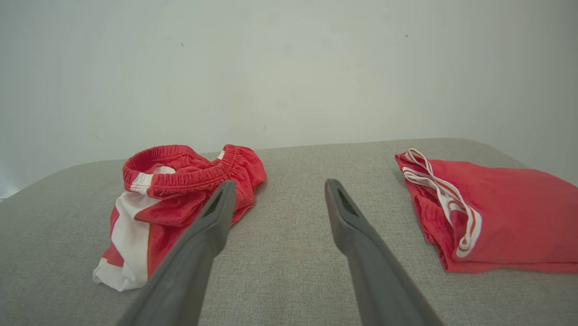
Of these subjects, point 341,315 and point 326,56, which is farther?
point 326,56

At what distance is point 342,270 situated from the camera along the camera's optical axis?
20.4 centimetres

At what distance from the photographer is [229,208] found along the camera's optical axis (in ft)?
0.314

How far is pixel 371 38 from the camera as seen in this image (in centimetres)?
56.4

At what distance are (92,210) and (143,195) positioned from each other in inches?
7.82

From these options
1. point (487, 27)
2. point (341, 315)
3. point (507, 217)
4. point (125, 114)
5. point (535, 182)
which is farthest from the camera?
point (125, 114)

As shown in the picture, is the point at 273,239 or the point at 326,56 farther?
the point at 326,56

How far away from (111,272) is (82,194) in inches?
10.33

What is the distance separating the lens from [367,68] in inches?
23.24

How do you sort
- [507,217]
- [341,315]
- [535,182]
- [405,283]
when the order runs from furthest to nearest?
[535,182], [507,217], [341,315], [405,283]

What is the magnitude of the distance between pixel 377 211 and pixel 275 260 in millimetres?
136

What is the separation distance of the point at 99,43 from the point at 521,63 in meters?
1.123

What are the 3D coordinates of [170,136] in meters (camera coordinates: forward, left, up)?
(0.714, 0.377, 0.084)

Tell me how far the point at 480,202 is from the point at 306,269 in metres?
0.190

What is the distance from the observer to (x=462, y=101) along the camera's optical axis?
1.965ft

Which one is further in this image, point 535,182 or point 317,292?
point 535,182

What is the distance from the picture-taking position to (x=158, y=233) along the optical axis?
21.6 cm

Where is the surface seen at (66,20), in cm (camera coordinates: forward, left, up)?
(60.2, 61.7, 39.7)

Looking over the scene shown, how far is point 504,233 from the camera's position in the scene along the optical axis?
0.184 m

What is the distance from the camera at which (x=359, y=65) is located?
1.934 feet

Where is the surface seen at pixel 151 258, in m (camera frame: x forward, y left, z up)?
(0.200, 0.130, -0.090)

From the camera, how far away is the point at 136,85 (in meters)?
0.660

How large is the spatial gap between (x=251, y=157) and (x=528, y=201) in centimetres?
33.3
